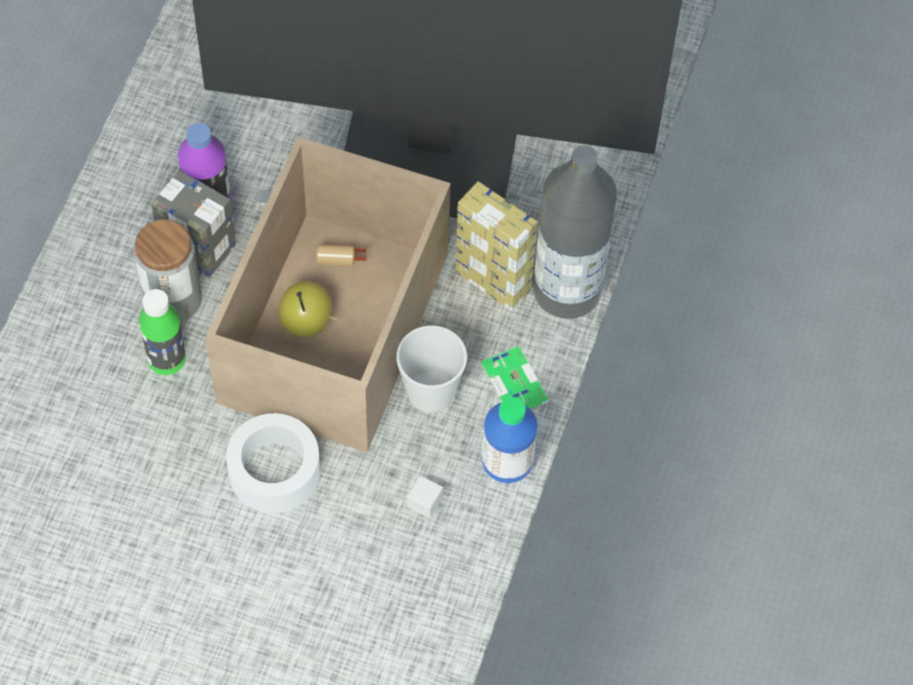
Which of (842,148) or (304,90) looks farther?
(842,148)

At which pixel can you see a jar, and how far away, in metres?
[168, 265], 2.702 metres

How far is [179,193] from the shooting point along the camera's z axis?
9.144 feet

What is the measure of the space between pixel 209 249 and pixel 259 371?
0.230 metres

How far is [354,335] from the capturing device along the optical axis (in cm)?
282.1

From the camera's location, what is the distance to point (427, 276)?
9.120ft

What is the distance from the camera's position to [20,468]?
2.728 meters

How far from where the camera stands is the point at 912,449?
3.694m

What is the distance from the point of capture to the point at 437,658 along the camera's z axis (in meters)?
2.624

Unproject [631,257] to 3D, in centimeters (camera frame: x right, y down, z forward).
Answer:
(30.2, -14.7, 385.8)

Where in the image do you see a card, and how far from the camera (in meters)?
(514, 377), 2.800 meters

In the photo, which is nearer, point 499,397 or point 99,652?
point 99,652

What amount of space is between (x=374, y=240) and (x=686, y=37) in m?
0.533

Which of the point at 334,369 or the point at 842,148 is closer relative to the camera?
the point at 334,369

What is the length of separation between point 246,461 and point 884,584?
4.214 ft

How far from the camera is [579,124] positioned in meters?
2.819

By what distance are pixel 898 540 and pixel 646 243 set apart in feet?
2.204

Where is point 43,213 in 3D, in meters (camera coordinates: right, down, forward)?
(-0.715, -0.223, 3.875)

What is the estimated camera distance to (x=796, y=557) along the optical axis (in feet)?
11.808
